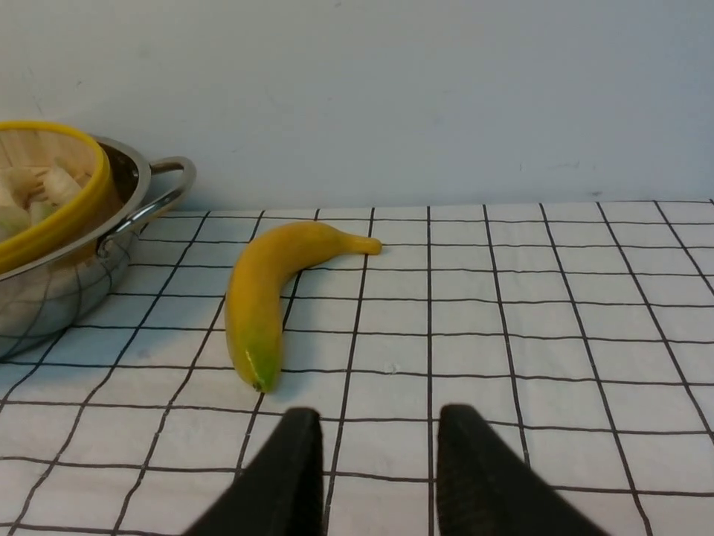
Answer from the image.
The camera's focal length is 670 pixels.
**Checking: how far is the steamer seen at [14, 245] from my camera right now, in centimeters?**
roughly 37.7cm

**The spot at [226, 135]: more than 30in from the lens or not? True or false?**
false

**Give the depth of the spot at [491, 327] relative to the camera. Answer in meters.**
roughly 0.425m

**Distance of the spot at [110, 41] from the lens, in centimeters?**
roughly 51.9cm

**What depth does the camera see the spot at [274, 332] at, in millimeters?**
roughly 396mm

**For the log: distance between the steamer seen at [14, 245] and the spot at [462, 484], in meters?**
roughly 0.352m

